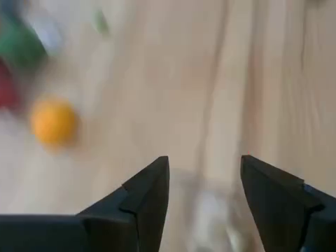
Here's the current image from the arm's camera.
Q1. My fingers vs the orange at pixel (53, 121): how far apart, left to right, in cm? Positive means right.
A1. -19.7

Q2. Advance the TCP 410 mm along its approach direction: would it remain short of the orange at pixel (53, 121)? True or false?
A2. False.

